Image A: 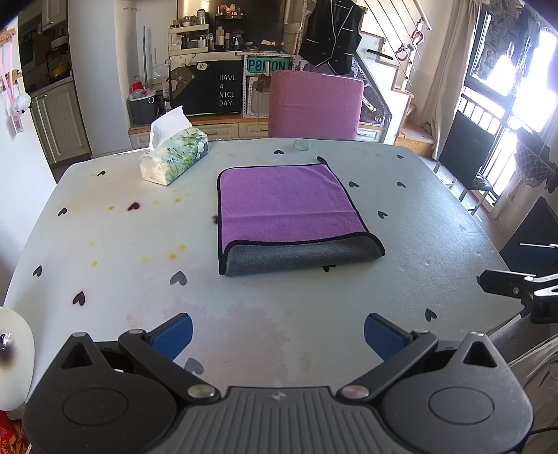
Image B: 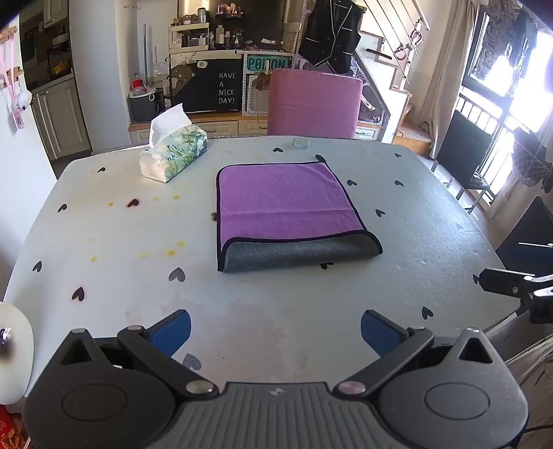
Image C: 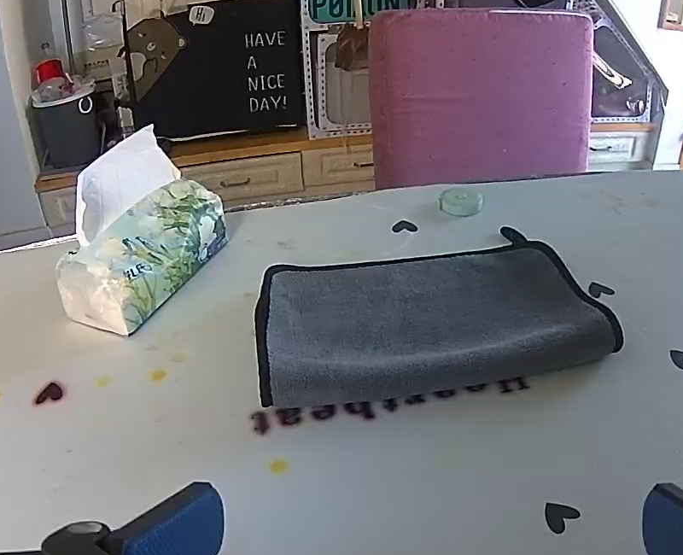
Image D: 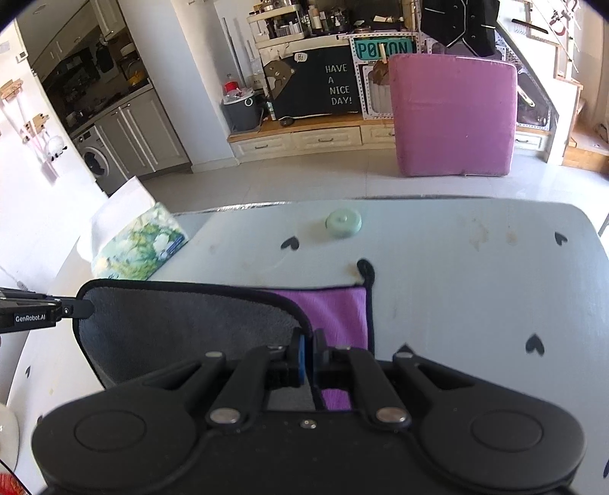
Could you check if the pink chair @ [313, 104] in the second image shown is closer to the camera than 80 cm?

no

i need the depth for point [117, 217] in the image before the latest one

57.4 cm

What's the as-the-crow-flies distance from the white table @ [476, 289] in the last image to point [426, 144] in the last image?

139.6 cm

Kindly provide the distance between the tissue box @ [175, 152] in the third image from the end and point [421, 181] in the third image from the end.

69.7 cm

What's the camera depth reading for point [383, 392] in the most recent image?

6.5 cm

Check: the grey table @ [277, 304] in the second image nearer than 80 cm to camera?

yes

